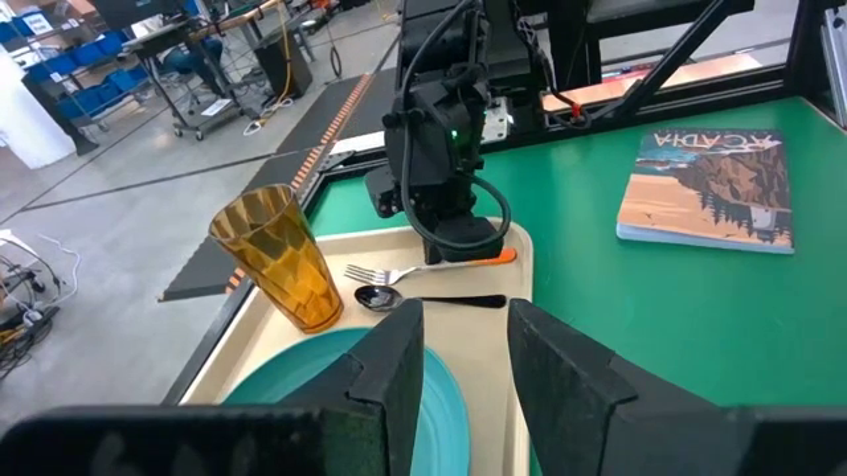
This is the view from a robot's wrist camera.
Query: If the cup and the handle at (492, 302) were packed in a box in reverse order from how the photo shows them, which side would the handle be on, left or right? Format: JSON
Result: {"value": "left"}
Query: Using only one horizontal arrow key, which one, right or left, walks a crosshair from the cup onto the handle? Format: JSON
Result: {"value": "right"}
